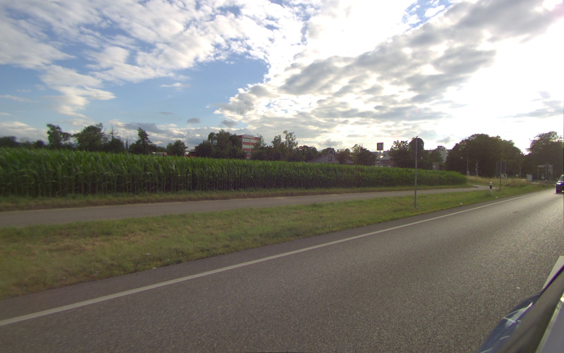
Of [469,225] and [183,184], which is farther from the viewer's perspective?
[183,184]

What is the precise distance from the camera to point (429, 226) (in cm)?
847

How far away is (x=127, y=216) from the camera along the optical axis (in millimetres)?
9421

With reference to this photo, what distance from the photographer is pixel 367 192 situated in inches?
894

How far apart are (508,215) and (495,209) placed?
1.97 meters

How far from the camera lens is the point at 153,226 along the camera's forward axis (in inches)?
324

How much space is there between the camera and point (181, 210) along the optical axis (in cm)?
1105

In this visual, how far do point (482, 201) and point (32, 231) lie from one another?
2003 cm

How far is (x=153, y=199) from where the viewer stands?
1245cm

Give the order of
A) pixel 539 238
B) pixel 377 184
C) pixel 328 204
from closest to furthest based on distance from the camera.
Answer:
pixel 539 238 → pixel 328 204 → pixel 377 184

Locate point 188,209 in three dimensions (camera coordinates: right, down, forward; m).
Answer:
(-3.48, 1.35, 11.36)

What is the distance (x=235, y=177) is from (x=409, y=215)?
9268mm

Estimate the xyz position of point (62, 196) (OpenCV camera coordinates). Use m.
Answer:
(-8.21, 0.86, 11.11)

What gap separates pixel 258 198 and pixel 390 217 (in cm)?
763

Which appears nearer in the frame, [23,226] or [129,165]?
[23,226]

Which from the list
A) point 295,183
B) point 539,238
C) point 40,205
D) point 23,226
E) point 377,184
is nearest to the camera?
point 539,238

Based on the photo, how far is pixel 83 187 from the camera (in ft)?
40.7

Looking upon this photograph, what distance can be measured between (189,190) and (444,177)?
107 ft

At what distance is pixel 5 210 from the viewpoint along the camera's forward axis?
933 cm

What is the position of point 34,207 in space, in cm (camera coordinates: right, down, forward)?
(-824, 111, 985)

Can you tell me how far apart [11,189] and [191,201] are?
6.58 meters

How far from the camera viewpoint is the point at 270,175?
18.0m

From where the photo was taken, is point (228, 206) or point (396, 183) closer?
point (228, 206)
